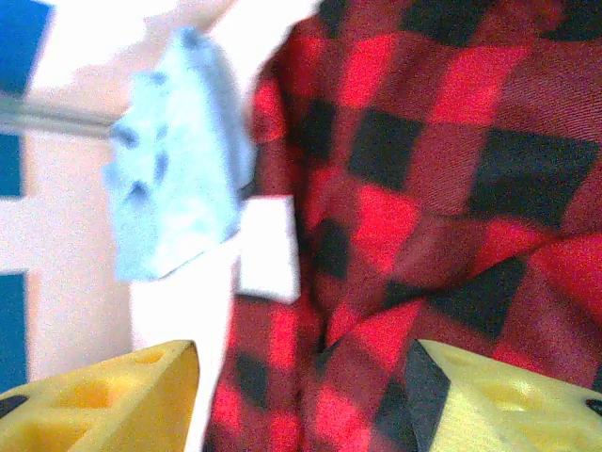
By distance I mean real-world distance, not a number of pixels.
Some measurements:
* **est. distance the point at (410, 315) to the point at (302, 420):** 12.1 centimeters
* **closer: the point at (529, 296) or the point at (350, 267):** The point at (529, 296)
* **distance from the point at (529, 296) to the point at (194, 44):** 34.8 centimeters
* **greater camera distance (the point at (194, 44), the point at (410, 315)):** The point at (194, 44)
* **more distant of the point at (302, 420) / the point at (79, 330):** The point at (79, 330)
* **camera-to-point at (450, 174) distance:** 17.2 centimeters
